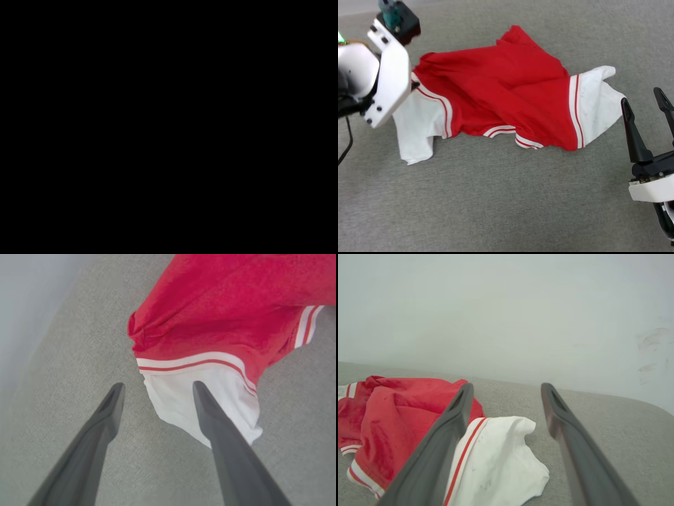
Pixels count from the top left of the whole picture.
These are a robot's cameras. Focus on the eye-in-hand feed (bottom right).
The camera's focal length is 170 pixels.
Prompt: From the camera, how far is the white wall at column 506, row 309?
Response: Somewhere near 51.6 centimeters.

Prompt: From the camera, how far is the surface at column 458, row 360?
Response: Somewhere near 62.4 centimeters.

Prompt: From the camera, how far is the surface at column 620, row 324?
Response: Somewhere near 48.4 centimeters.

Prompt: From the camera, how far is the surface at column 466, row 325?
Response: Somewhere near 55.9 centimeters.

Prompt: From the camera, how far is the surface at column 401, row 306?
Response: Somewhere near 56.7 centimeters.

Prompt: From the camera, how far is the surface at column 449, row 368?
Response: Somewhere near 64.7 centimeters.

